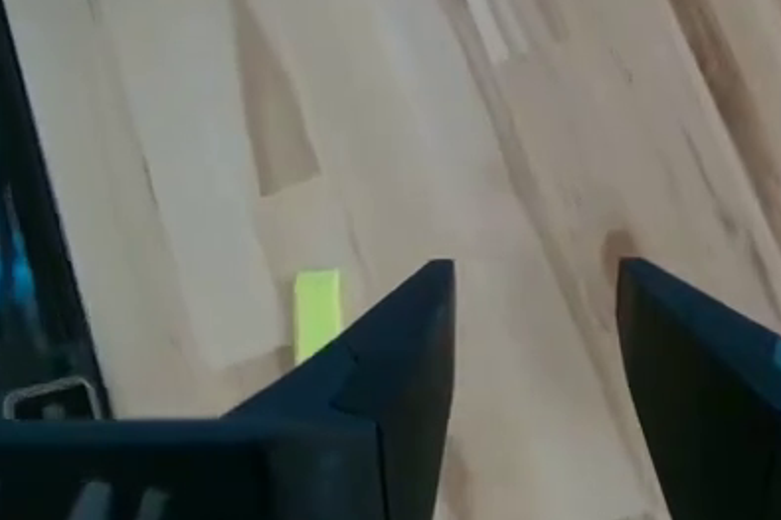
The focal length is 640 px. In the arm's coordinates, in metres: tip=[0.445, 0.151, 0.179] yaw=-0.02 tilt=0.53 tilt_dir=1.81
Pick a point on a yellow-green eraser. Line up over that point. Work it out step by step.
Yellow-green eraser: at (319, 313)
Going straight down, the gripper lands at: (566, 279)
Error right in the picture: about -0.113 m
Error up in the picture: about -0.016 m
Picture right, in the arm's axes = (cos(yaw), sin(yaw)) = (cos(-0.02), sin(-0.02)) = (1.000, -0.020)
Picture up, in the arm's axes = (-sin(yaw), cos(yaw)) = (0.020, 1.000)
Move = error right * picture right + error up * picture up = -0.113 * (1.000, -0.020) + (-0.016) * (0.020, 1.000) = (-0.113, -0.014) m
Goal = tip + move = (0.445, 0.151) + (-0.113, -0.014) = (0.332, 0.137) m
Distance to move = sqrt((-0.113)^2 + (-0.014)^2) = 0.114 m
Lined up to begin with (within 0.02 m)? 0.114 >= 0.02, so no
